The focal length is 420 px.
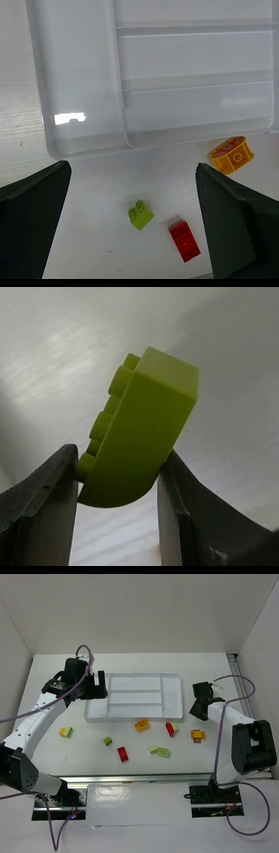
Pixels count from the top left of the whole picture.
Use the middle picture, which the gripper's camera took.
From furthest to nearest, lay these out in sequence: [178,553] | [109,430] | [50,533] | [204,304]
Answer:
[204,304]
[109,430]
[50,533]
[178,553]

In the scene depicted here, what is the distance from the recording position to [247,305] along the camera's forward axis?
167 mm

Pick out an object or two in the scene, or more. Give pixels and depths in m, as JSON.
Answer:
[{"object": "green brick", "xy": [140, 427], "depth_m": 0.121}]

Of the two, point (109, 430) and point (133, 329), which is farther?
point (133, 329)

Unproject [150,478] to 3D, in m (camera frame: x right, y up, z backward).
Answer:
(0.003, -0.016, -0.129)

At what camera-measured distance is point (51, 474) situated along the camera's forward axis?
0.368ft

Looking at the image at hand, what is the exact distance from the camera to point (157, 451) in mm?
124

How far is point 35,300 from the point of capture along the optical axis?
6.82 inches

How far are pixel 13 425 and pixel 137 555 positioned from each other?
87 mm

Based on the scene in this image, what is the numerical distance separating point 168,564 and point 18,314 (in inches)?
4.94

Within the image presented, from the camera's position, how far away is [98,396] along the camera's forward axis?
7.26 inches

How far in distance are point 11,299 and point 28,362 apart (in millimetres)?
28

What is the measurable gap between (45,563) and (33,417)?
0.340 ft

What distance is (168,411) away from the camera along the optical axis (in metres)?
0.118

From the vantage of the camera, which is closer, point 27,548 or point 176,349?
point 27,548

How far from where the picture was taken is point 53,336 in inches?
6.99

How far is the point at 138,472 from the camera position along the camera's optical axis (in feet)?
0.418

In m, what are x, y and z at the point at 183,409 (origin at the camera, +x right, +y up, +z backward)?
(0.012, 0.005, -0.118)
